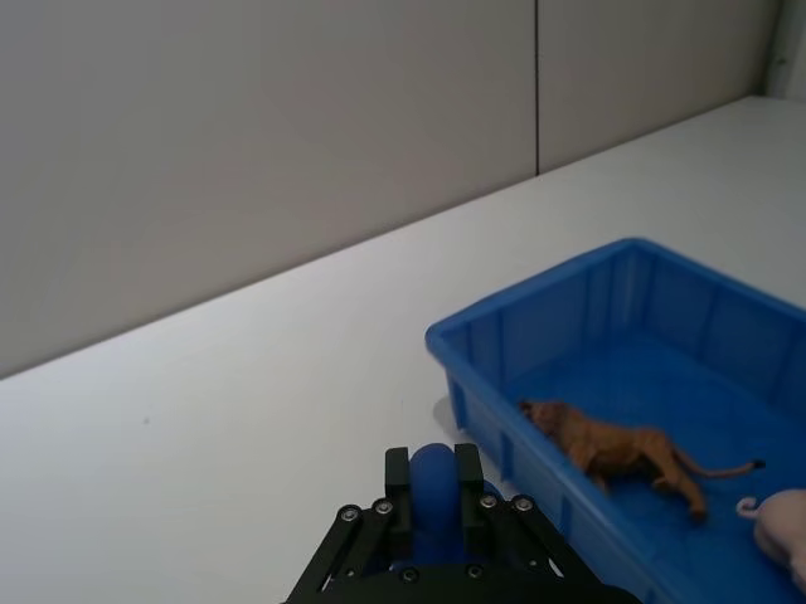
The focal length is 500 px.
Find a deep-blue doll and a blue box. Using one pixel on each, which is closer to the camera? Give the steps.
Deep-blue doll: at (435, 495), depth ≈ 15.8 cm
Blue box: at (479, 347), depth ≈ 30.3 cm
Compare the depths: 15.8 < 30.3
Closer: deep-blue doll
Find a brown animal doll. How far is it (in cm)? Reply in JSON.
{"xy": [624, 449], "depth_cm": 25.5}
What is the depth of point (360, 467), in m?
0.30
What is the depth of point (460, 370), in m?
0.26
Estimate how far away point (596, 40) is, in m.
0.58
